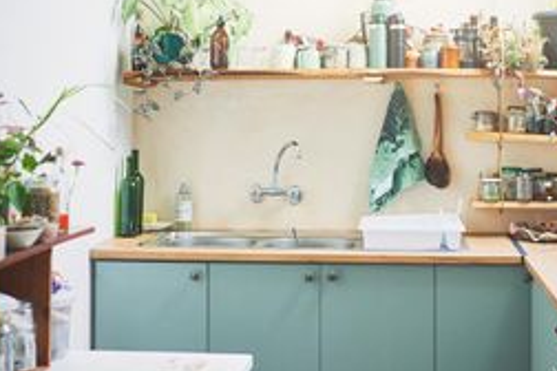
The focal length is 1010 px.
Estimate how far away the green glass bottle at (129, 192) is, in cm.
405.9
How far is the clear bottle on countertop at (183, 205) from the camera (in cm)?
419.9
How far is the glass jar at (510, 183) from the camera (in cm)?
409.8
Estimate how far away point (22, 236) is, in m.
2.215
